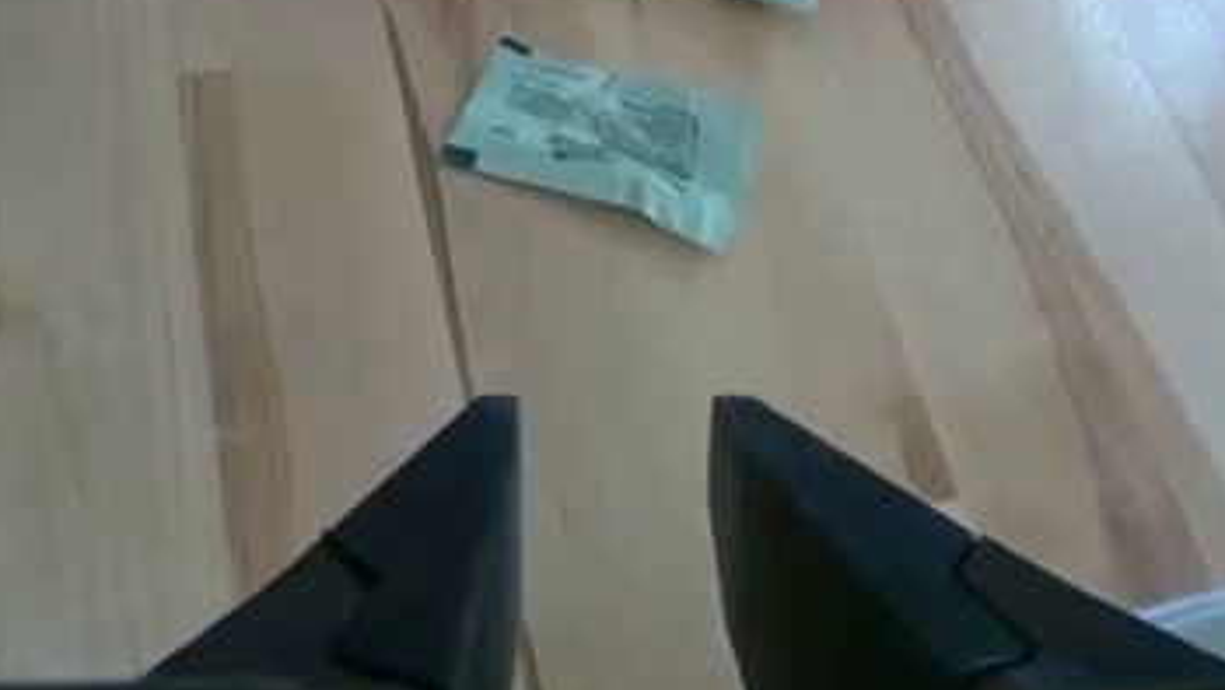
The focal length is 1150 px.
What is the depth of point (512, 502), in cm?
8.9
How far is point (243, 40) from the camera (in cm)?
23.3
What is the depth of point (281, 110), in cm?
22.6
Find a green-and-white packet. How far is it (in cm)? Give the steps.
Location: (603, 134)
Edge pixels: (474, 92), (750, 183)
Size in pixels = sqrt((750 - 474)**2 + (183 - 92)**2) = 291 px
Actual size ~ 5.9 cm
Depth = focal length * actual size / size in pixels = 1150 * 5.9 / 291 = 23.3 cm
